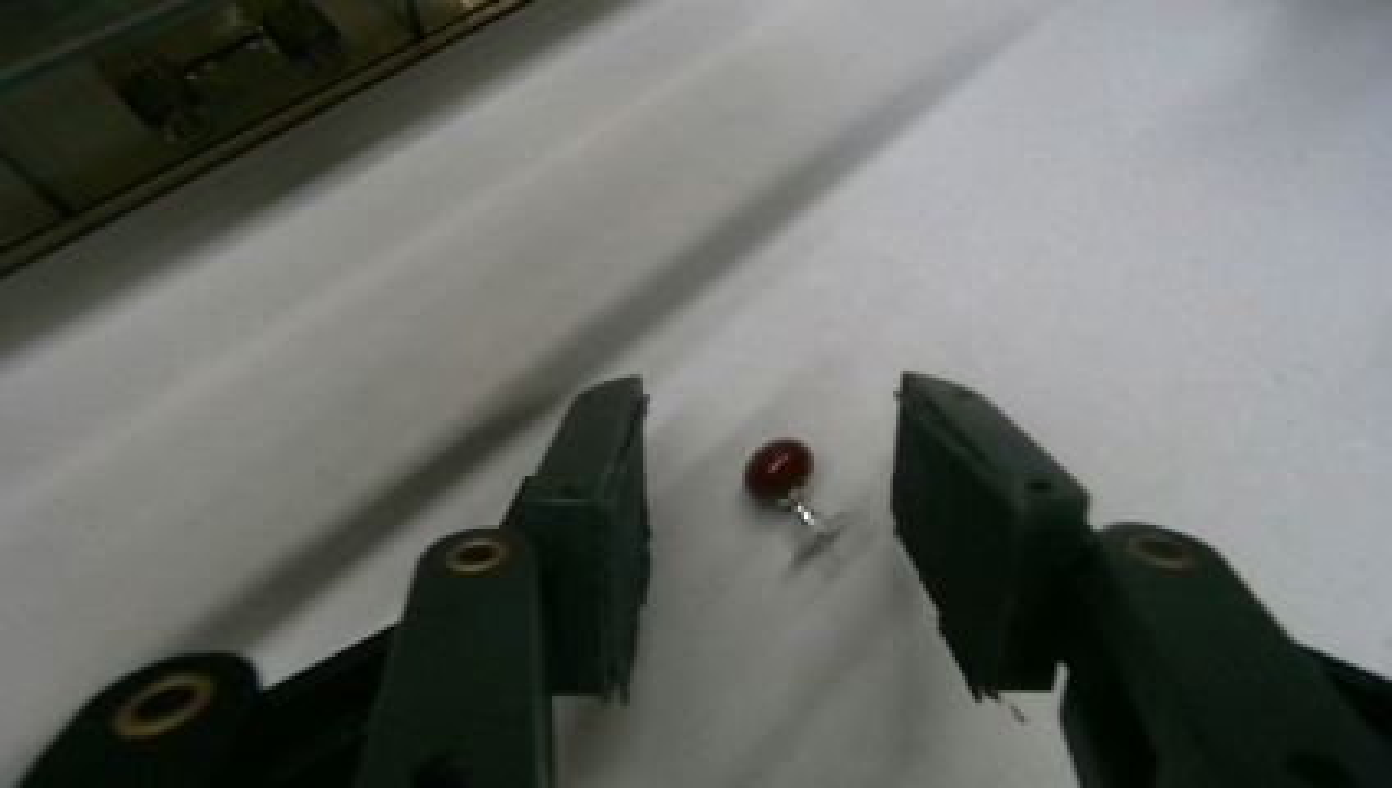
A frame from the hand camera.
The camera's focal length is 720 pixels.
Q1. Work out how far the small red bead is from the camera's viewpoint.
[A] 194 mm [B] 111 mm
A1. [B] 111 mm

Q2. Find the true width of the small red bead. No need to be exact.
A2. 11 mm

